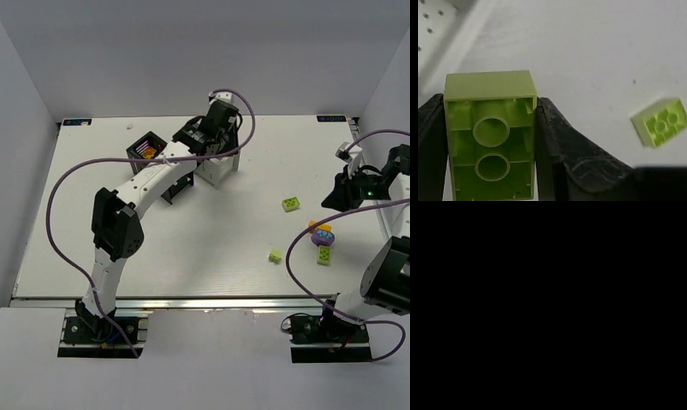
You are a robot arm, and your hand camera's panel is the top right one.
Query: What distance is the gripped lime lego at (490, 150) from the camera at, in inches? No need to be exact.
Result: Looks like 5 inches.
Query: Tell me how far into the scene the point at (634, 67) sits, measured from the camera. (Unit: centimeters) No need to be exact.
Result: Roughly 39 centimeters.
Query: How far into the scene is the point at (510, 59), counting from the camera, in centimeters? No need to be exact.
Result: Around 35 centimeters.
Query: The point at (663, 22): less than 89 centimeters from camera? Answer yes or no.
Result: yes
